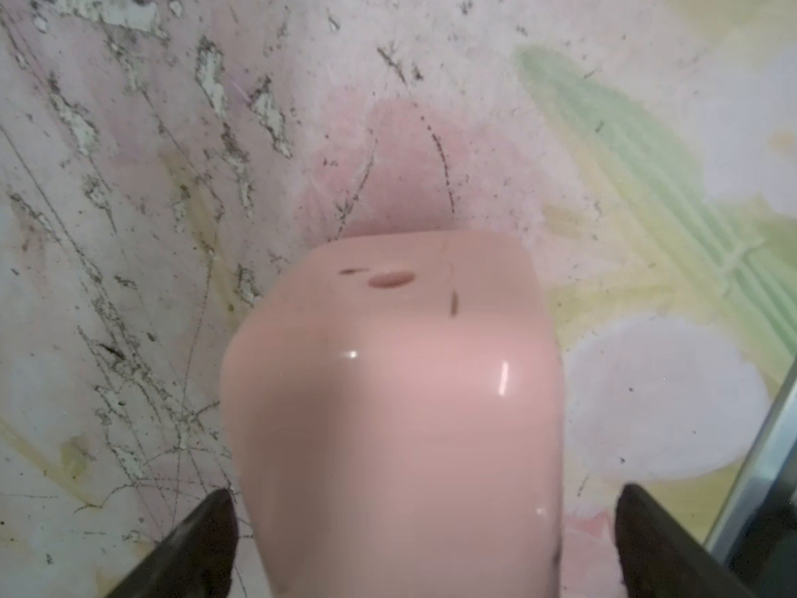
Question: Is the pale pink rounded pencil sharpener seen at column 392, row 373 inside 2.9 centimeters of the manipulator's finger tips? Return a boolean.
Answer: False

